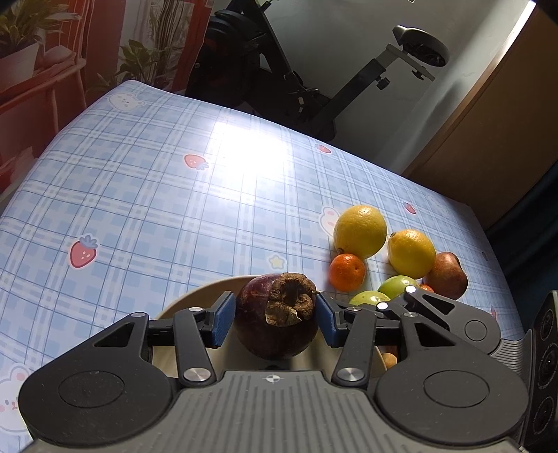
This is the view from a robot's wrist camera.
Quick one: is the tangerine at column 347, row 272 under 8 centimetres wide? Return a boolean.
true
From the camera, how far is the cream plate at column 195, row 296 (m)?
About 0.159 metres from the camera.
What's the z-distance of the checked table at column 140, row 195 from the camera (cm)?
Estimated at 22.3 centimetres.
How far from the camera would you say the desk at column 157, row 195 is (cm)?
Roughly 23.1 centimetres.
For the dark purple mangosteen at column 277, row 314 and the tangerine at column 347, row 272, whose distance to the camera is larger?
The tangerine lies farther out.
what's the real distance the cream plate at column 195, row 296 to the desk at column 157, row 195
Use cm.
Around 12.2 centimetres, point to point.
